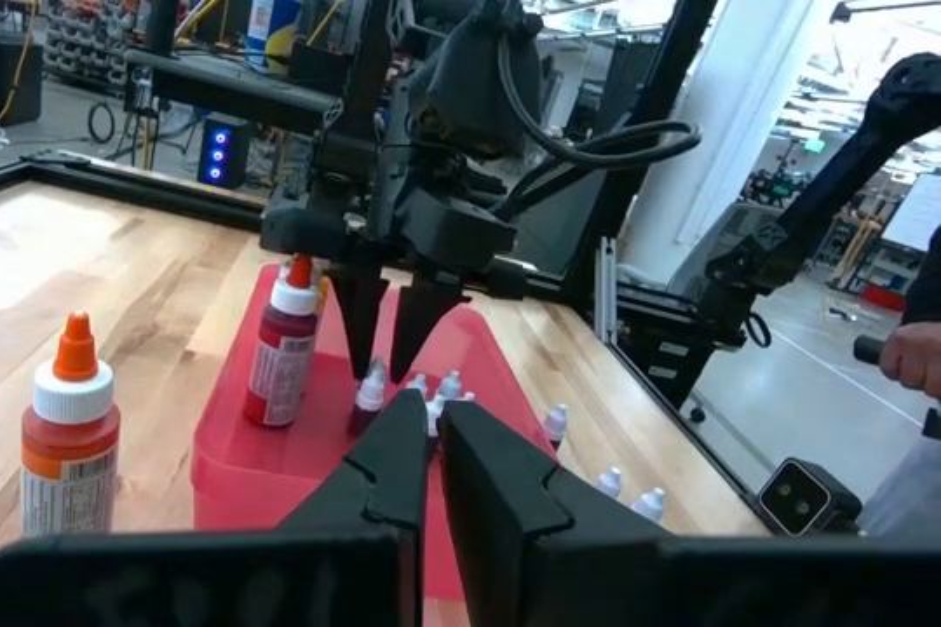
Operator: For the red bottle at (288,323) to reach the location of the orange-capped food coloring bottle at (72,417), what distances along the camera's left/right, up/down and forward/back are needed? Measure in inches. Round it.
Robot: 2 inches left, 1 inch down, 5 inches back
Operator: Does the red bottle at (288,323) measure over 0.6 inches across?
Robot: Yes
